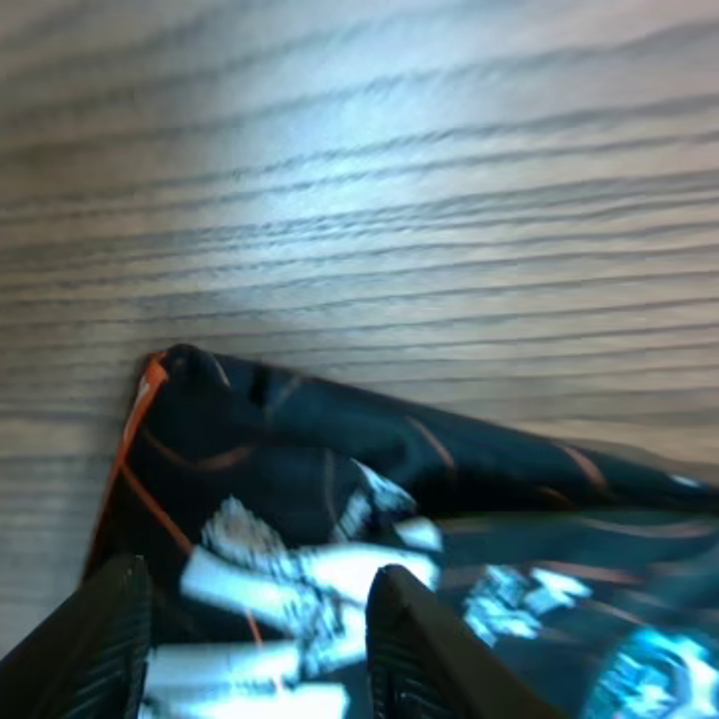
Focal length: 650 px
Q1. would 2.9 cm of forward travel leave the gripper short of the dark garment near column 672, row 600
(Y/N)
A1. Y

Q2. left/right distance from the fingertips to the dark garment
A2. right 11.8 cm

Q3. For the hand to aim right at the dark garment, up or down according to its camera?
A3. down

